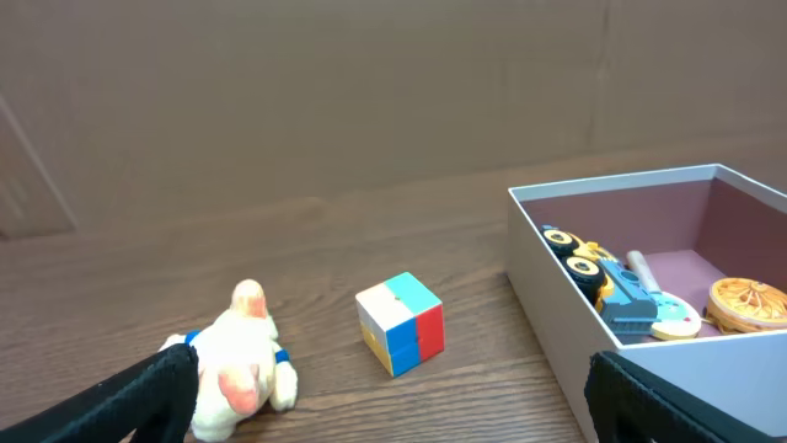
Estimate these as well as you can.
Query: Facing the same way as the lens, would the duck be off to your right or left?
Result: left
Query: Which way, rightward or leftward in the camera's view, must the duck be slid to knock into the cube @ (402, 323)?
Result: rightward
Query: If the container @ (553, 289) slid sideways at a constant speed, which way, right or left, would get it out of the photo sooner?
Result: right
